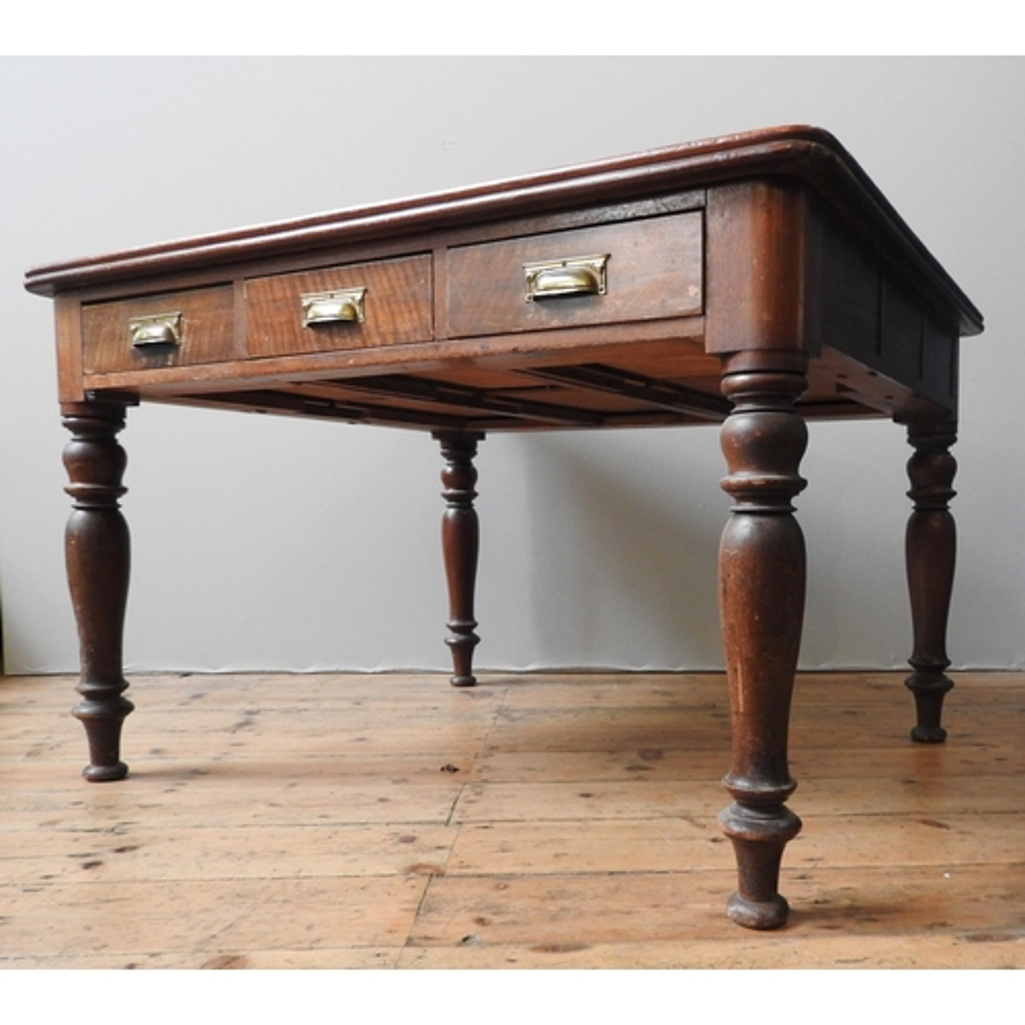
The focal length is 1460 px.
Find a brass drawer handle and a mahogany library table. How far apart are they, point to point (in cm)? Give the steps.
Brass drawer handle: pixel (564, 277), depth ≈ 165.2 cm
Mahogany library table: pixel (552, 349), depth ≈ 168.2 cm
Offset in the image plane ≈ 7.9 cm
Depth offset = 168.2 − 165.2 = 3.0 cm
Straight-line distance = √(offset in the image plane² + depth offset²) = √(7.9² + 3.0²) = 8.5 cm
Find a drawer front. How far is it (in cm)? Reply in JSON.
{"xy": [579, 277], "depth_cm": 164.5}
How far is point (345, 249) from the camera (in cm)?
184.2
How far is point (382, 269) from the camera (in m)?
1.810
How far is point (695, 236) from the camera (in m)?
1.592
